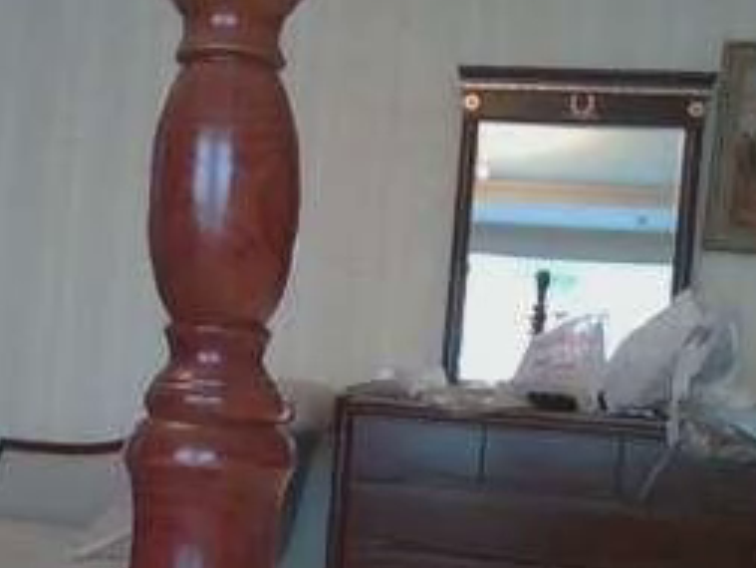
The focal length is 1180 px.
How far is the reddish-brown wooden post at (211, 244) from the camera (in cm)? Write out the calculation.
True size ≈ 7.1 cm
Edges: (151, 241), (292, 250)
Apparent size = sqrt((292 - 151)^2 + (250 - 241)^2) = 141 px
Distance = focal length * true size / apparent size = 1180 * 7.1 / 141 = 59.4 cm
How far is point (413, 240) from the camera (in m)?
3.58
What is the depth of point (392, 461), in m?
3.11
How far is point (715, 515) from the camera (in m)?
2.96
